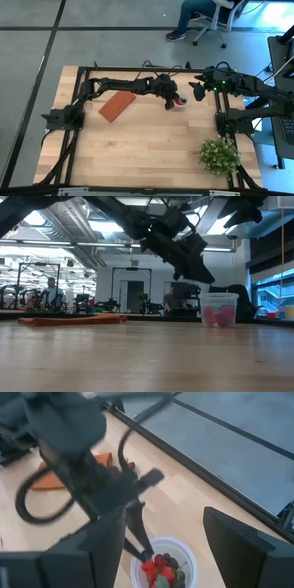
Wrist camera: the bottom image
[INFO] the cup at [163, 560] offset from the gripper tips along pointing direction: 0.159 meters
